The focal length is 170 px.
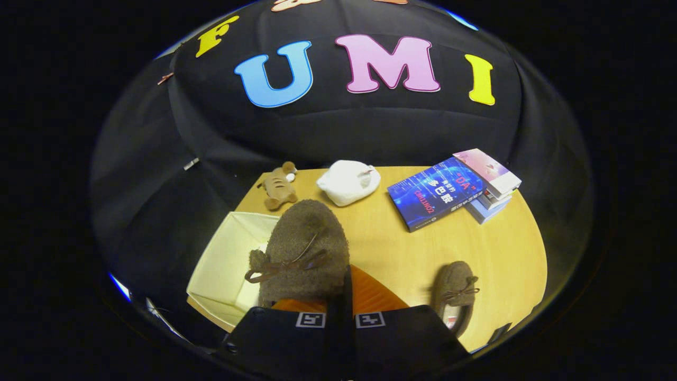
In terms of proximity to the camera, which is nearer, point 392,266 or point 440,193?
point 392,266

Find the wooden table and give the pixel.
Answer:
(508, 248)

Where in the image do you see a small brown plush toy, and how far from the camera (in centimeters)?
[278,185], 60.5 centimeters

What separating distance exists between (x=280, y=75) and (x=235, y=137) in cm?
42.5

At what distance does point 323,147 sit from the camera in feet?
2.37

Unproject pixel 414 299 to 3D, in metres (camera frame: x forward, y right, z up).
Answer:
(0.291, 0.154, -0.252)

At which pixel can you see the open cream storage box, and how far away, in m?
(221,264), 0.323 m

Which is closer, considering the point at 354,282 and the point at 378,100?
the point at 354,282

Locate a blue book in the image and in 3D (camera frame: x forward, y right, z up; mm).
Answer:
(436, 191), at (443, 264, 20)

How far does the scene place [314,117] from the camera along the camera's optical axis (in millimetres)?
619

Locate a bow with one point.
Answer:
(271, 269)

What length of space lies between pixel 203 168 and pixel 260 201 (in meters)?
0.54

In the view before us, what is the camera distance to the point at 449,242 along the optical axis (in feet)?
1.25

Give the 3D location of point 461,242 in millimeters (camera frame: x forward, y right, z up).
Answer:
(370, 316, -137)

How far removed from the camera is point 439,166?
1.650ft

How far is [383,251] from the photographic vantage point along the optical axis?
0.41 m

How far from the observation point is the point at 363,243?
437 mm

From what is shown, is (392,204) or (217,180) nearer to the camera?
(392,204)

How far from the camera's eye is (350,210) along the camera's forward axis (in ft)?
1.76

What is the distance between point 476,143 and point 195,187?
1482mm

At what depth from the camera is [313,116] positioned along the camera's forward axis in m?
0.61

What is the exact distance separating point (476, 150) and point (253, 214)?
79.4cm
